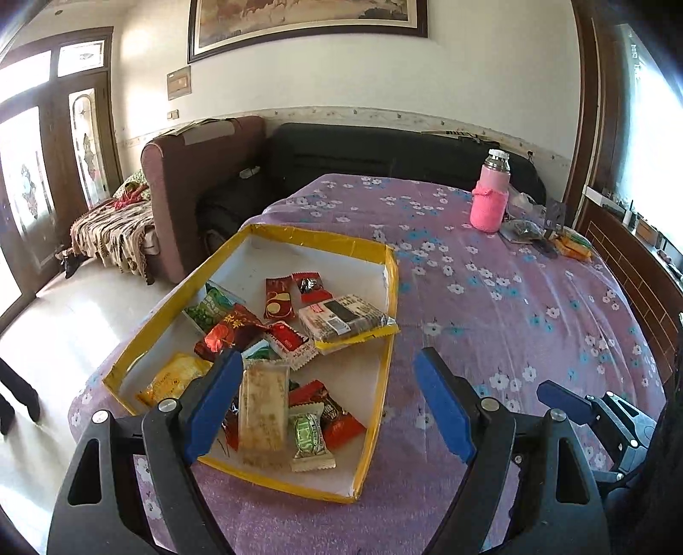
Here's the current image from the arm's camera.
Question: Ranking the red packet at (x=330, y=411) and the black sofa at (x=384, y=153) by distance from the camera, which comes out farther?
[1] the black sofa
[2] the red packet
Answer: 1

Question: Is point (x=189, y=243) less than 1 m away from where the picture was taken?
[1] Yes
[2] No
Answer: 2

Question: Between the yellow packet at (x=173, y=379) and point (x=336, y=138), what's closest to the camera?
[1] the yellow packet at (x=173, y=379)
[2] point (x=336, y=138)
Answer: 1

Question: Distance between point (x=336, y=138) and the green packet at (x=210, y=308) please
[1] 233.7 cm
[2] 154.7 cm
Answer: 2

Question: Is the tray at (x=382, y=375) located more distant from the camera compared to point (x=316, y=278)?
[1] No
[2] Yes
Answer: 1

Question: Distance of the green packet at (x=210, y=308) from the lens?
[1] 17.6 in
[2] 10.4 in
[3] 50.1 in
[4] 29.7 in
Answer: 2

